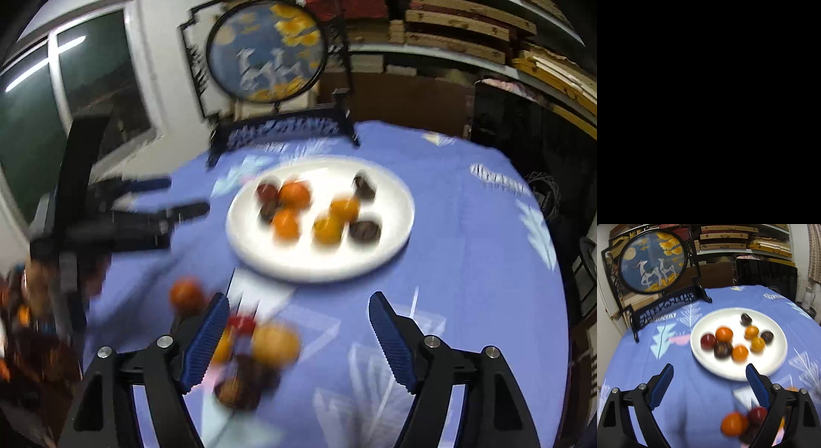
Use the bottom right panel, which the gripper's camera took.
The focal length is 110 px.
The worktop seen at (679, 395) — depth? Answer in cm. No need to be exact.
19 cm
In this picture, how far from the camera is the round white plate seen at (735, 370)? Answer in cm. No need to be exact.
22 cm
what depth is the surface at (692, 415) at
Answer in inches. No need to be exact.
6 in
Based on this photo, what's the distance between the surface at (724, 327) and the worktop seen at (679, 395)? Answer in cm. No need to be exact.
19 cm
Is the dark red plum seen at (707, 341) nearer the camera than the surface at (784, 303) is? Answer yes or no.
Yes
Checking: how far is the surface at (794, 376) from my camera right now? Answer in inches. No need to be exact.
7 in
